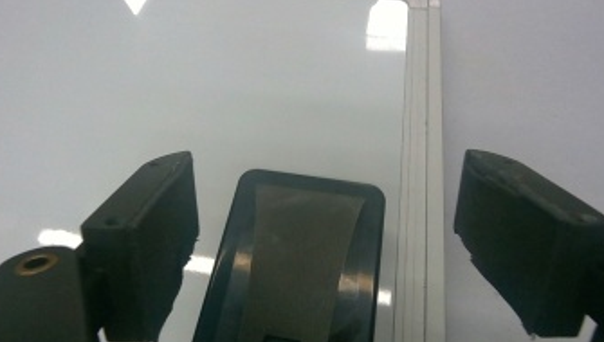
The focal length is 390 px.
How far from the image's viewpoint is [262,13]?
22.6 cm

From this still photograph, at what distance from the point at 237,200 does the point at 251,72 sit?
9.4cm

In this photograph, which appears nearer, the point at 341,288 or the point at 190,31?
the point at 341,288

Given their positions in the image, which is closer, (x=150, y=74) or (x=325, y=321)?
(x=325, y=321)

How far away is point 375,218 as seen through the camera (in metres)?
0.126

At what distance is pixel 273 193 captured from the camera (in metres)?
0.131

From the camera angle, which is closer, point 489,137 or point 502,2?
point 489,137

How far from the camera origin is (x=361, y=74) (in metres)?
0.199

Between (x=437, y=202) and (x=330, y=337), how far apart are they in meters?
0.075

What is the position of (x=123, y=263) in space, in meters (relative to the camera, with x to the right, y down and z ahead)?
(-0.031, 0.016, 0.067)

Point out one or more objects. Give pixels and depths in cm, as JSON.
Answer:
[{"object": "eraser", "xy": [296, 269], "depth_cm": 11.7}]

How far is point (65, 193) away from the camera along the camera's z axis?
0.170 m

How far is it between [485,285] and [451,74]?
4.39 inches

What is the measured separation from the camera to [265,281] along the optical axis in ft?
0.379

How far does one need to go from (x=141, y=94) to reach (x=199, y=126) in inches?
1.52

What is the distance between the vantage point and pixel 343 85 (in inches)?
7.71

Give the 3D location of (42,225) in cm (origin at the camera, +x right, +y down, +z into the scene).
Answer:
(-10.9, 2.3, 16.2)

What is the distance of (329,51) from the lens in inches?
8.20
